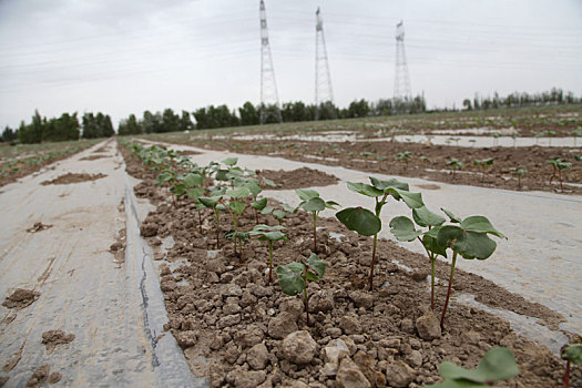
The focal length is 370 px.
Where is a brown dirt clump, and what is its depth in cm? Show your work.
Pixel: (296, 179)
Endpoints: (257, 176), (338, 180)
Apparent span = sqrt((338 - 257)**2 + (180 - 176)**2) = 81 px
Real span ~ 29.6 cm
Depth = focal length * real span / apparent span = 370 * 29.6 / 81 = 135.2 cm
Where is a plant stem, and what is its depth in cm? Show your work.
Pixel: (448, 292)
Endpoints: (441, 329), (456, 252)
Apparent span = sqrt((456 - 441)**2 + (329 - 252)**2) = 78 px
Real span ~ 10.3 cm
Depth = focal length * real span / apparent span = 370 * 10.3 / 78 = 48.9 cm
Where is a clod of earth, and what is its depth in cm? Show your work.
Pixel: (73, 179)
Endpoints: (41, 182), (106, 175)
Apparent span = sqrt((106 - 41)**2 + (182 - 175)**2) = 65 px
Real span ~ 29.9 cm
Depth = focal length * real span / apparent span = 370 * 29.9 / 65 = 170.2 cm
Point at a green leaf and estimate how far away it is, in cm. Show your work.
Pixel: (486, 368)
Endpoints: (440, 375), (516, 364)
Apparent span = sqrt((516 - 440)**2 + (375 - 364)**2) = 77 px
Real span ~ 6.9 cm
Depth = focal length * real span / apparent span = 370 * 6.9 / 77 = 33.2 cm
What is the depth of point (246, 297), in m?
0.558
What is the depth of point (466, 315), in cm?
50.1
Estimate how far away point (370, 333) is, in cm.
49.0
